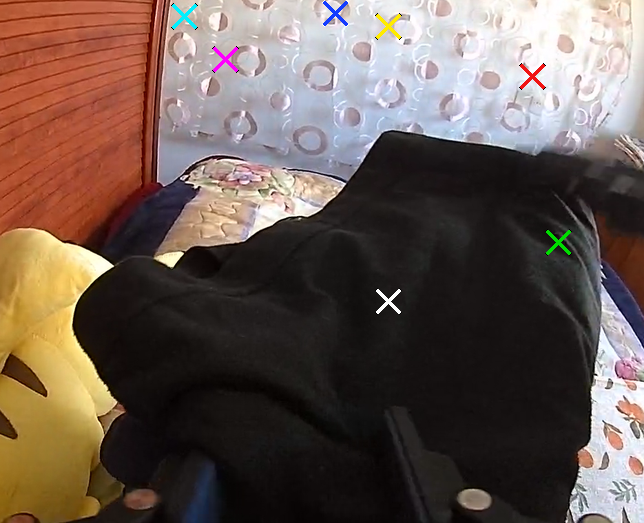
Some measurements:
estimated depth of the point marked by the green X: 0.2 m
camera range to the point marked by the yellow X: 1.6 m
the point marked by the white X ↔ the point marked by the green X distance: 0.1 m
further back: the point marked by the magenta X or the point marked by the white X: the point marked by the magenta X
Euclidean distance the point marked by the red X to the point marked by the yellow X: 0.7 m
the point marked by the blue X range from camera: 1.6 m
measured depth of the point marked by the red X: 1.6 m
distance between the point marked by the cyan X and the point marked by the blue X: 0.6 m
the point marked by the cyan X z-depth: 1.5 m
